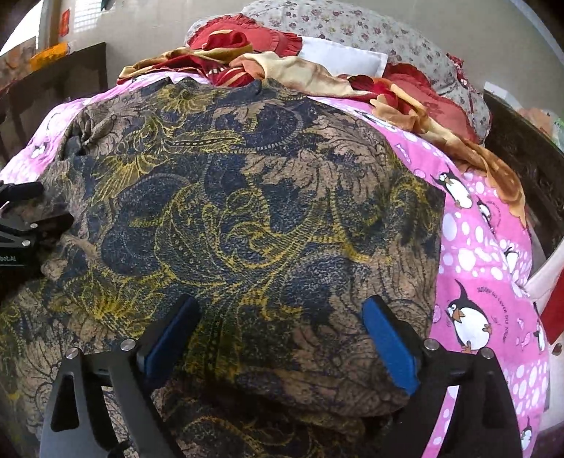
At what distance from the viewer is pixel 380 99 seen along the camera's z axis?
29.1 cm

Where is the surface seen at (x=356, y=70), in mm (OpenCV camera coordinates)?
(232, -494, 546)

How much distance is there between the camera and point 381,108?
0.898 ft

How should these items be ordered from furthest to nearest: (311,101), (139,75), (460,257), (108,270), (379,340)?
(139,75), (311,101), (460,257), (108,270), (379,340)

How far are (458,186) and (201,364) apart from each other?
0.261 m

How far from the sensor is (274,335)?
0.313 feet

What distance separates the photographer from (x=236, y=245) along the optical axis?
0.384 feet

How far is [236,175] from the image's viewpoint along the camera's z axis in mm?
141

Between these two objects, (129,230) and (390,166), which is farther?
(390,166)

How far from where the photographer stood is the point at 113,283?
0.100 metres

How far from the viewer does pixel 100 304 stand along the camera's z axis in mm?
90

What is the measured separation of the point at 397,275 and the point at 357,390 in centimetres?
6.3

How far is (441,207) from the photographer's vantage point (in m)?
0.141

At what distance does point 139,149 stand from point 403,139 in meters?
0.262

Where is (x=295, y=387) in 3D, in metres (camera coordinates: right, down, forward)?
(0.006, 0.070, 0.082)

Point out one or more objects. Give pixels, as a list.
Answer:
- pink quilt (481, 265)

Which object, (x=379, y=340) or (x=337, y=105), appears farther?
(x=337, y=105)

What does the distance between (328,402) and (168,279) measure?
0.328 ft
